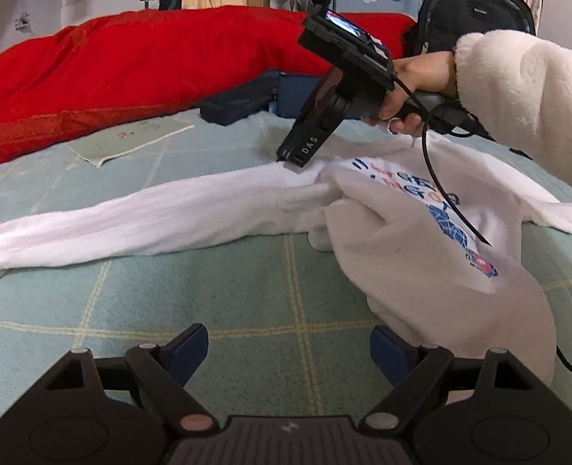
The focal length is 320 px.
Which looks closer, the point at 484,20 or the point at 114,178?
the point at 114,178

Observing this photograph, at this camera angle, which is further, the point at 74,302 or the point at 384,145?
the point at 384,145

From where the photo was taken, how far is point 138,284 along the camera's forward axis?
22.2cm

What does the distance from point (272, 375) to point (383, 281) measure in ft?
0.282

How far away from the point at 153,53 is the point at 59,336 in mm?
604

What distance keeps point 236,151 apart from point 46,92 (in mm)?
455

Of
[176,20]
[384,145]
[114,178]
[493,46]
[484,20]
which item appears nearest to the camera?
[493,46]

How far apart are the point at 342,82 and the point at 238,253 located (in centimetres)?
17.0

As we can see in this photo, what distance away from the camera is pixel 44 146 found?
0.447m

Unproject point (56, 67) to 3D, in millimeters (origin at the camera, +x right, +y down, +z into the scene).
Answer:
(-529, -397, 512)

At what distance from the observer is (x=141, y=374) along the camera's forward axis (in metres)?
0.074

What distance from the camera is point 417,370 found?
7.6 centimetres

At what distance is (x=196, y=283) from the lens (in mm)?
228

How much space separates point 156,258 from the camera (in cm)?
24.6

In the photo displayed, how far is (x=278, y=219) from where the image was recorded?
27.3 centimetres

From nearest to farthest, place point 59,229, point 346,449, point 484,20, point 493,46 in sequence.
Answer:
point 346,449 < point 493,46 < point 59,229 < point 484,20

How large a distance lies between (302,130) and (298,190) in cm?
5.8

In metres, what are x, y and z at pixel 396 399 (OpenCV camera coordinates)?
(0.027, 0.040, 0.065)

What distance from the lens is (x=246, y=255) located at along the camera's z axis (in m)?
0.253

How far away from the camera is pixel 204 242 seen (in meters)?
0.258

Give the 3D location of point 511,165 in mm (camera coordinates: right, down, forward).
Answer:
(431, -138, 484)

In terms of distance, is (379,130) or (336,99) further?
(379,130)

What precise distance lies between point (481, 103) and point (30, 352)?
1.408 feet
